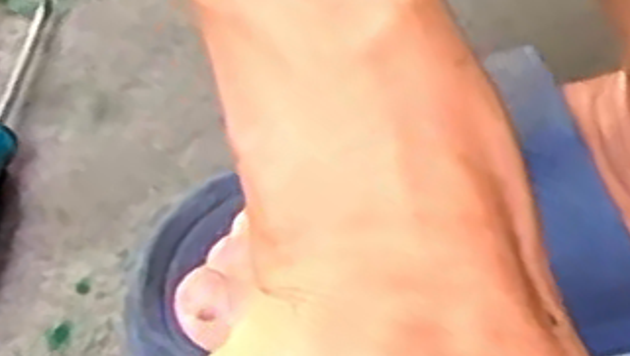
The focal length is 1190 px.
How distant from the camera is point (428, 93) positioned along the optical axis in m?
0.237

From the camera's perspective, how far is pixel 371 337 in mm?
226

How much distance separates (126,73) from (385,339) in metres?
0.312

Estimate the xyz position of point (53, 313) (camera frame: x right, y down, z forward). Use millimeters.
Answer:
(-90, 47, 410)

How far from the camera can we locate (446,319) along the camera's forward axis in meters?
0.230

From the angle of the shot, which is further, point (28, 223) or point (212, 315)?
point (28, 223)

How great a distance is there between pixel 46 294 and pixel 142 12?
0.178 metres

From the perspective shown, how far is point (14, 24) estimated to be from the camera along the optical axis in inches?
21.04

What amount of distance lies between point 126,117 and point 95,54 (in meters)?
0.048

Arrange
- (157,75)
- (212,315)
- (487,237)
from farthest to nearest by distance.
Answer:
(157,75) → (212,315) → (487,237)

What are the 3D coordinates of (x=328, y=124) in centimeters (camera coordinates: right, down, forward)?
(0.3, -1.1, 24.2)

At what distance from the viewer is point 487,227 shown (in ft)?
0.771

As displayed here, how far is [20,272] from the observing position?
42.4 centimetres

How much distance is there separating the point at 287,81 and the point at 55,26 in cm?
31.5

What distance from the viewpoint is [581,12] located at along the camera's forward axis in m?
0.586

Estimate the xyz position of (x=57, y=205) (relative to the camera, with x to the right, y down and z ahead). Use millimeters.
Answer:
(-97, 10, 450)

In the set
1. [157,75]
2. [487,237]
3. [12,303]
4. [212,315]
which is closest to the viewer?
[487,237]

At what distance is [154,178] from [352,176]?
9.40 inches

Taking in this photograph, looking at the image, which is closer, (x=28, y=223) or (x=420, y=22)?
(x=420, y=22)

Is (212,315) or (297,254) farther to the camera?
(212,315)

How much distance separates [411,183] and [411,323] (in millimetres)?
27

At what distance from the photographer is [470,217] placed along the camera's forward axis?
9.23 inches

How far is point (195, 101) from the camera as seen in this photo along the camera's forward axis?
49.8 cm
